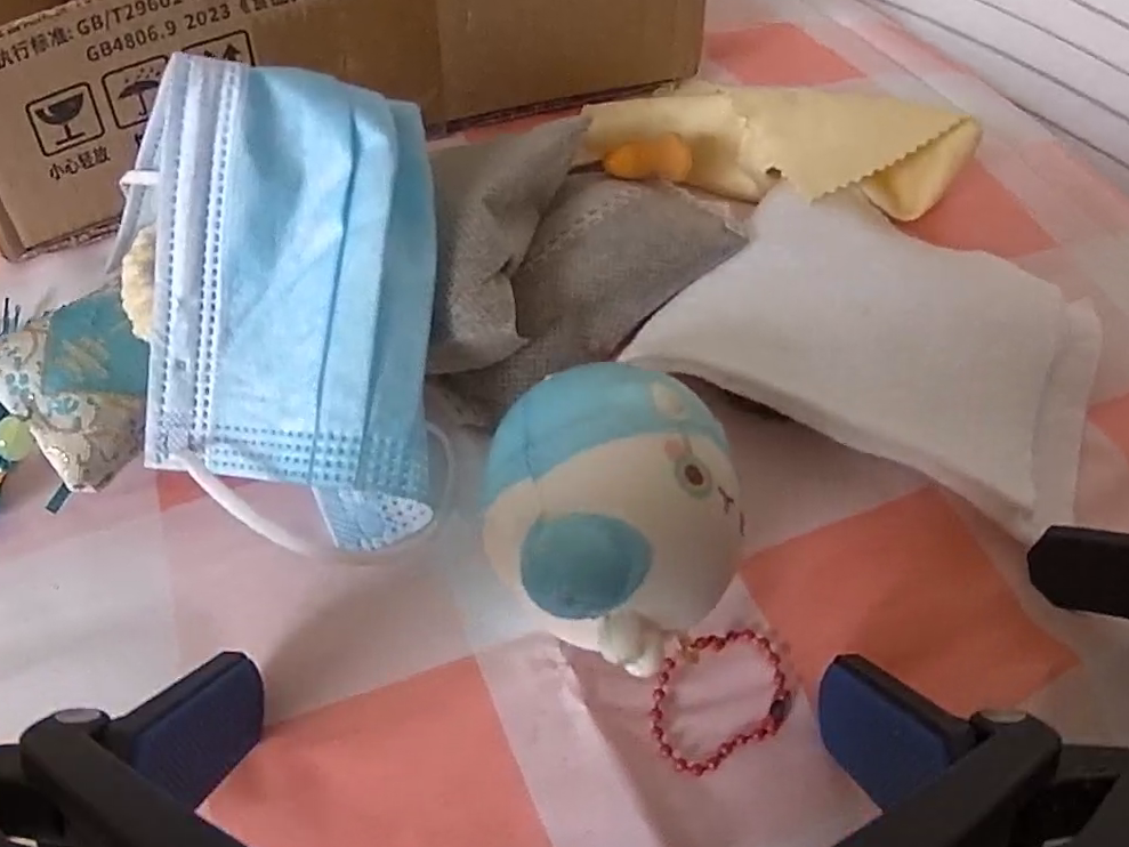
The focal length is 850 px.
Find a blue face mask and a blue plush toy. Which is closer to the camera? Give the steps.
Blue face mask: at (290, 267), depth ≈ 16.3 cm
Blue plush toy: at (610, 495), depth ≈ 12.6 cm
Compare the depths: 12.6 < 16.3
Closer to the camera: blue plush toy
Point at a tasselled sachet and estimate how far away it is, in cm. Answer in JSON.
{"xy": [73, 393], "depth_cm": 16.2}
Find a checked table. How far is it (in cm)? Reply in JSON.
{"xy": [370, 792], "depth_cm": 13.8}
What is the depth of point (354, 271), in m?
0.159
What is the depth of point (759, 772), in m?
0.139
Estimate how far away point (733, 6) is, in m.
0.344
